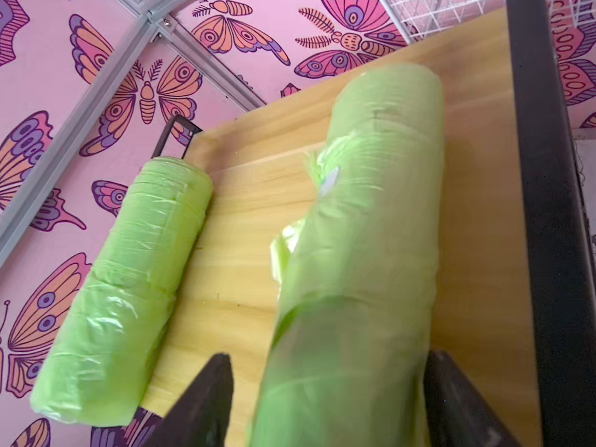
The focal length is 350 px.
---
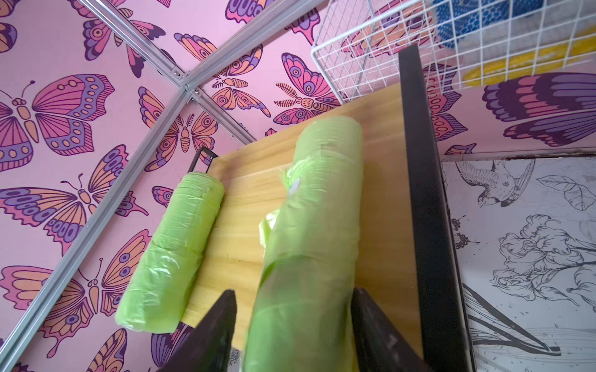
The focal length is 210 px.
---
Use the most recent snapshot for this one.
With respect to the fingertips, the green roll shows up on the left side of the frame.
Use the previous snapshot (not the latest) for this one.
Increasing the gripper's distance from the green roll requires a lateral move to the right.
